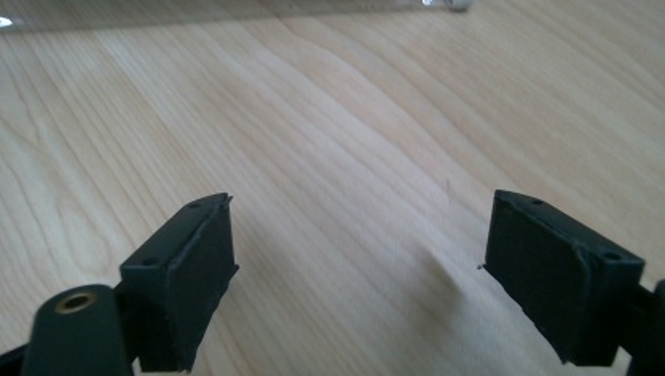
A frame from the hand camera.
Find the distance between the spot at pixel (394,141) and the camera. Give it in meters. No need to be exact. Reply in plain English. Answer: The spot at pixel (394,141) is at a depth of 0.13 meters.
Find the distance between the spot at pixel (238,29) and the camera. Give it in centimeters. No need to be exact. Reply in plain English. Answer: The distance from the camera to the spot at pixel (238,29) is 15 centimeters.
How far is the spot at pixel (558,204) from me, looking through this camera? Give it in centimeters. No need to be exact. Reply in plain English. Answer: The camera sees the spot at pixel (558,204) at a depth of 13 centimeters.
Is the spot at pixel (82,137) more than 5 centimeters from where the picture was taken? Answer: Yes.
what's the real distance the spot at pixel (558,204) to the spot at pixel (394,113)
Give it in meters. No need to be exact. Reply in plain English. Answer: The real-world distance between the spot at pixel (558,204) and the spot at pixel (394,113) is approximately 0.07 meters.
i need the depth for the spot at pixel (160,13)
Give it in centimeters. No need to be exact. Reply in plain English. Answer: The z-distance from the camera to the spot at pixel (160,13) is 15 centimeters.
